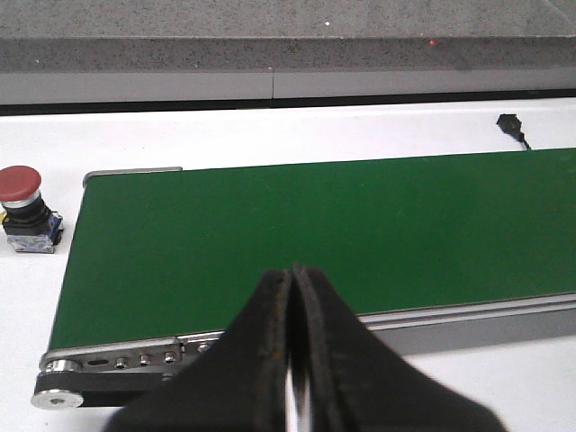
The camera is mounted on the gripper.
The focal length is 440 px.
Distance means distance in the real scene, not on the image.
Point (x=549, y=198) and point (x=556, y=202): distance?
6 millimetres
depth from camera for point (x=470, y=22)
547 millimetres
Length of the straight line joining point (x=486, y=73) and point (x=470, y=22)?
66 millimetres
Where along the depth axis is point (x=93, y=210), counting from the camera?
343 millimetres
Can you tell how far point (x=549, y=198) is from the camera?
381 millimetres
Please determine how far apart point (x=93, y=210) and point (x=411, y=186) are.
259 millimetres
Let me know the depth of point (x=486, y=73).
563 millimetres
